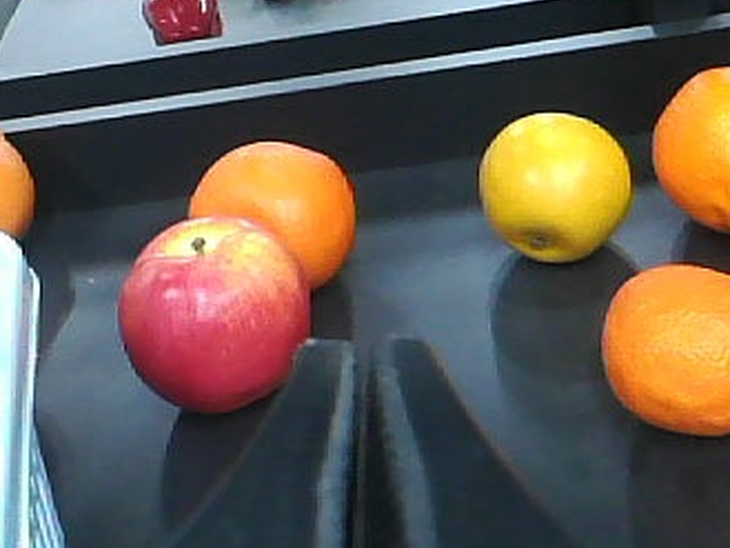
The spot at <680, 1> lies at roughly 75 cm from the camera.
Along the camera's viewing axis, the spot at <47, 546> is 44 cm out.
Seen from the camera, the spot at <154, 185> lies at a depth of 80 cm.
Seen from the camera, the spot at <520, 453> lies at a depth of 51 cm.
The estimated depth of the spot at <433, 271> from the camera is 66 cm.
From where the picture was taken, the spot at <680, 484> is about 48 cm away.
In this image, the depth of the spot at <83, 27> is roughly 118 cm.
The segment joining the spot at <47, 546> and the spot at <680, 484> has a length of 26 cm.
